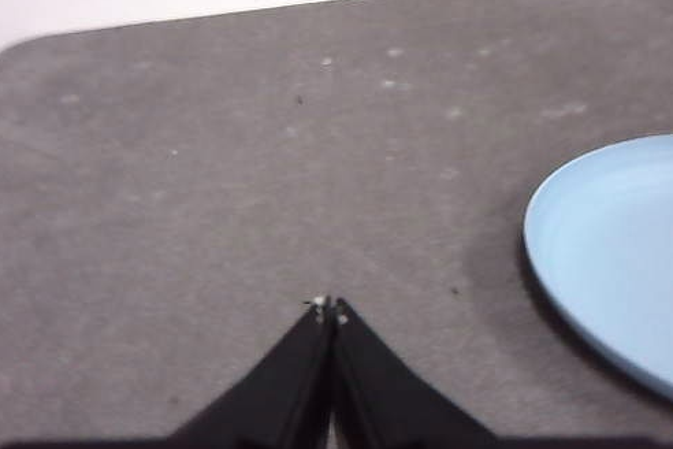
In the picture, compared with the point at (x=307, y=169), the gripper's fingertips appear lower.
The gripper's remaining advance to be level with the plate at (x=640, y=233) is 18.0 centimetres.
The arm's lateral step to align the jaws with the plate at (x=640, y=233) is 16.0 centimetres right.
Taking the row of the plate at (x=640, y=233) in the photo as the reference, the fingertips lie below it.
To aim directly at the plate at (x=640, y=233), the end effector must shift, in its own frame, down.
